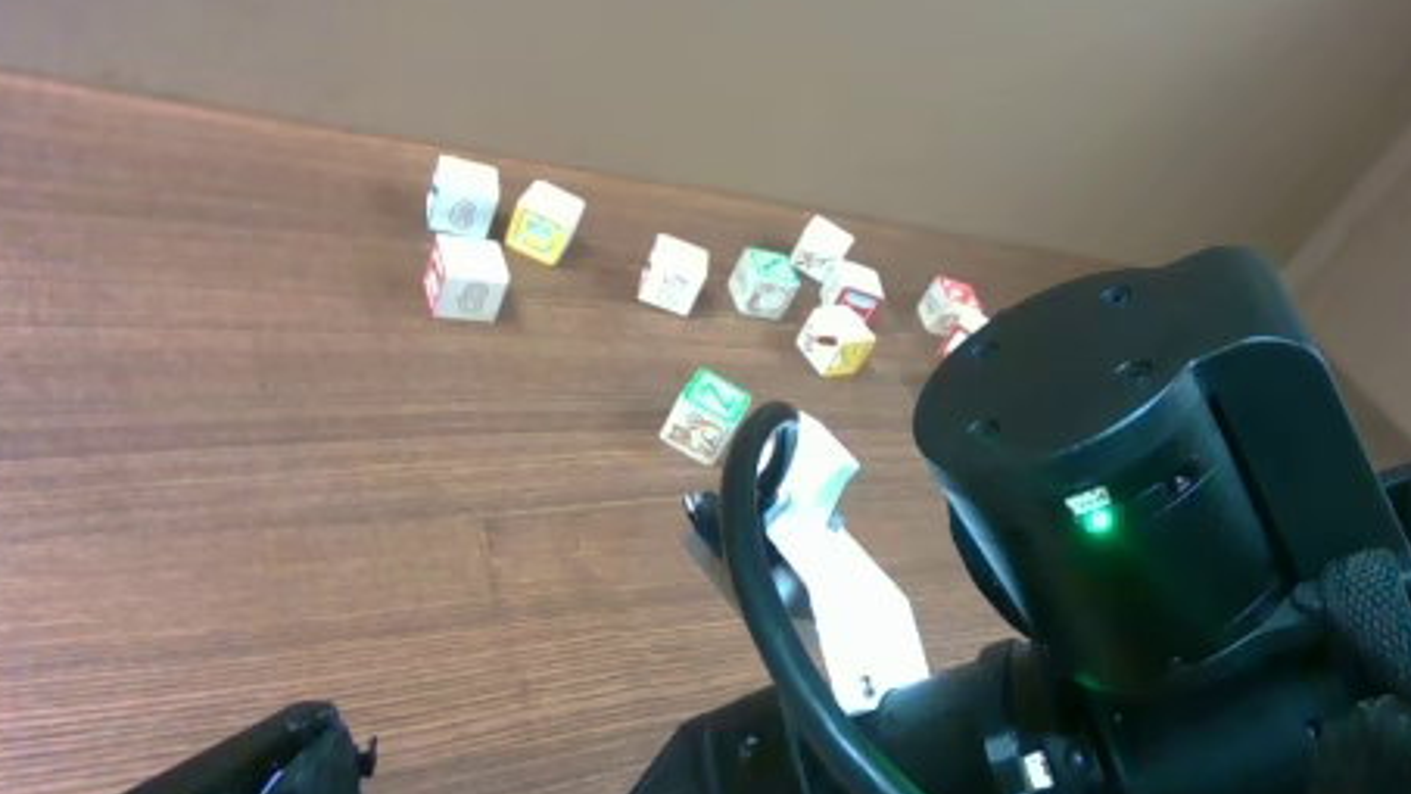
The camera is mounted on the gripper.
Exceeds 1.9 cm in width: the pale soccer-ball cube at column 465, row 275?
yes
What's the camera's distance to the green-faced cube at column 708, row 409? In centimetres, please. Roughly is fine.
48 cm
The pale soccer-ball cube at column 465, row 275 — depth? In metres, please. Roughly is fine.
0.47 m
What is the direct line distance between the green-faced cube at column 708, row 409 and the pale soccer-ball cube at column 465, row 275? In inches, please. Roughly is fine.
5 in
